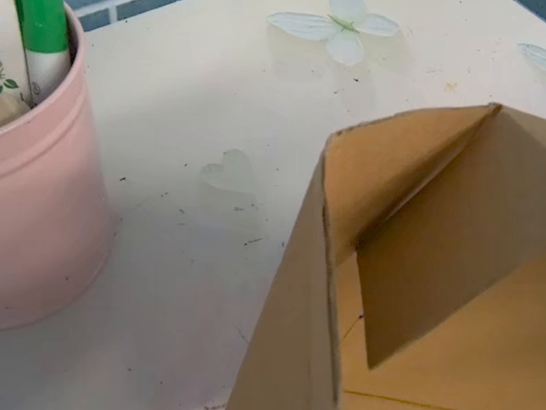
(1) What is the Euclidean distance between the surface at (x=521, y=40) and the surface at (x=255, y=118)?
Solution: 30.1 centimetres
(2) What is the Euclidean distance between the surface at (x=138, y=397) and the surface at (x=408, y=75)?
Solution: 30.0 centimetres
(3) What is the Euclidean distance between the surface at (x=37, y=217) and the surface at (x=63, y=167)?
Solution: 2.1 centimetres
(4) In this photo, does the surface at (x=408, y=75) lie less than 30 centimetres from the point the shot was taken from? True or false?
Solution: False
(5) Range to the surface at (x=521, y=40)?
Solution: 44.5 centimetres
